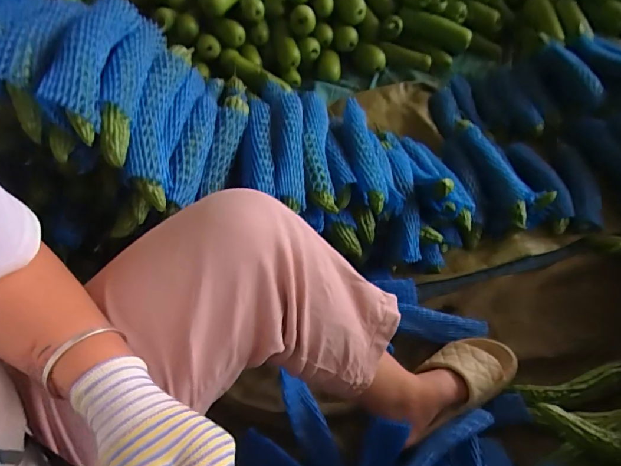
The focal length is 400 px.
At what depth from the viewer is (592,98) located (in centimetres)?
95.9

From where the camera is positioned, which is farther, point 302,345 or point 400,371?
point 400,371

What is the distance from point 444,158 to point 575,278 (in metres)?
0.34

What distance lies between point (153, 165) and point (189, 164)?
0.07 m

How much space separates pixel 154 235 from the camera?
36.9 centimetres

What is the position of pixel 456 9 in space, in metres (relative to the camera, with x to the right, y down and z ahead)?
(0.422, -0.649, 1.234)

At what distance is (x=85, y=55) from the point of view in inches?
18.33

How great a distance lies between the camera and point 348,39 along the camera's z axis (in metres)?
1.22

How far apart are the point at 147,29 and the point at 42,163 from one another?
0.822ft

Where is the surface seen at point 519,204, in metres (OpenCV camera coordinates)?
(0.401, -0.052, 0.795)

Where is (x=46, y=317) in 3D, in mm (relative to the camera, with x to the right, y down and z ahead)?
(-197, 63, 284)

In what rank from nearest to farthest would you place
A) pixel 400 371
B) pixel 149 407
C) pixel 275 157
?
1. pixel 149 407
2. pixel 400 371
3. pixel 275 157

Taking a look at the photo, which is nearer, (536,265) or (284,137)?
(284,137)

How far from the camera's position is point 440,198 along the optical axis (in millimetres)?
730

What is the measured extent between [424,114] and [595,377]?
0.75 metres

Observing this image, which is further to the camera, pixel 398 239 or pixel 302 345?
pixel 398 239

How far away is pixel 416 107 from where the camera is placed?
111.8 cm

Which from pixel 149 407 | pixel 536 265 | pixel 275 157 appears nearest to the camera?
pixel 149 407

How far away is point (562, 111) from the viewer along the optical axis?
1000mm

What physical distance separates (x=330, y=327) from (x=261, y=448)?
29.4 cm

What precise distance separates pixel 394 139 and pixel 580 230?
412 millimetres

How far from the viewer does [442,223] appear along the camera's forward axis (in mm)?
803

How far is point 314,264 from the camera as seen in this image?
38.5 centimetres
